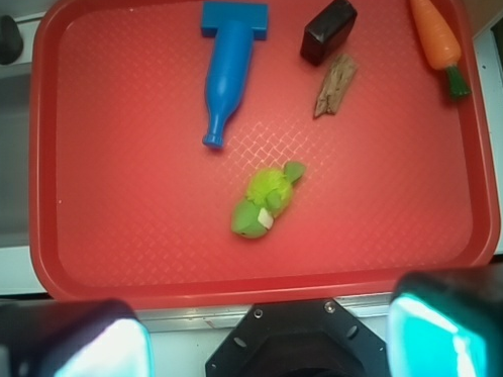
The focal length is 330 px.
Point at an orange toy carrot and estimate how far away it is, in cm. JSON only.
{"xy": [436, 22], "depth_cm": 29.0}
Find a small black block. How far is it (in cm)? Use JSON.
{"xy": [329, 30], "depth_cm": 26.5}
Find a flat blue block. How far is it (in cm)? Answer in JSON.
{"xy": [234, 17], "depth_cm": 29.4}
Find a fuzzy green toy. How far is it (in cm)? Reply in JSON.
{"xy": [263, 200], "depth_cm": 26.2}
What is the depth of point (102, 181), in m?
0.29
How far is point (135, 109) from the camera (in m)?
0.30
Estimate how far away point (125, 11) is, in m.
0.31
